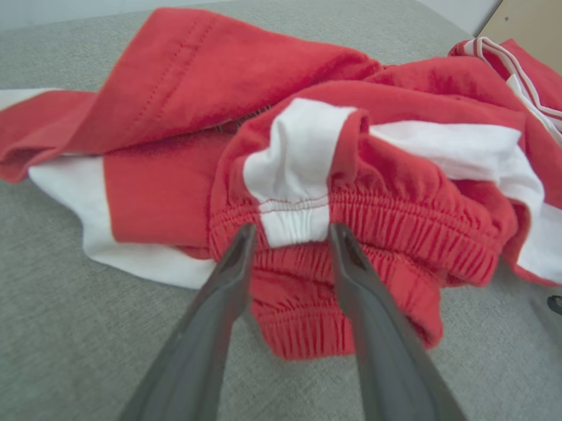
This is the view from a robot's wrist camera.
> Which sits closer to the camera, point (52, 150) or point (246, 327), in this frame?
Point (52, 150)
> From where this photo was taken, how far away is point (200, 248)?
10.5 cm
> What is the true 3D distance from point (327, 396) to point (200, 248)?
7.4 cm
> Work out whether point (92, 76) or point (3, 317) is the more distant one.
Point (92, 76)
